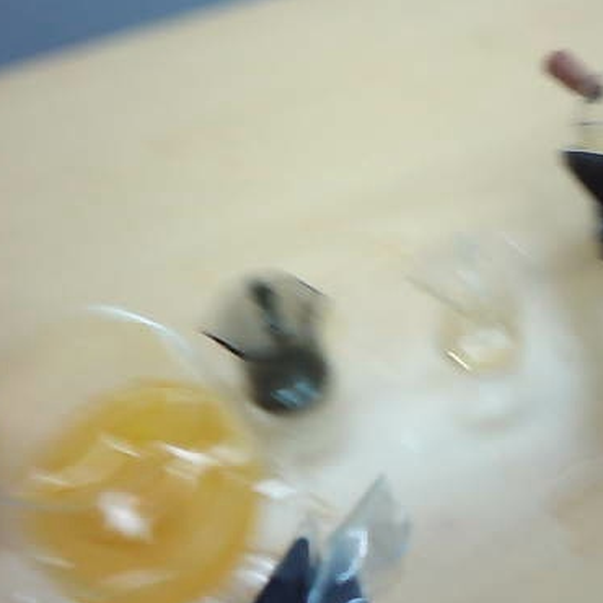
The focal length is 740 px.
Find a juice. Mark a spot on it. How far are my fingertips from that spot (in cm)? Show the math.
Where the fingertips would meet: pixel (316, 569), depth ≈ 9.5 cm
Juice: pixel (140, 499), depth ≈ 22.9 cm
Forward = object depth - fingertip depth = 22.9 - 9.5 = 13.4 cm
Right of the fingertips ≈ -6.7 cm
Down from the fingertips ≈ 3.2 cm
Straight-line distance = sqrt(forward^2 + right^2 + down^2) = sqrt(13.4^2 + (-6.7)^2 + 3.2^2) = 15.3 cm
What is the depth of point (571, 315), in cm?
46.3
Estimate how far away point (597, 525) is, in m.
0.38
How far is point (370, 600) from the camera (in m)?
0.36
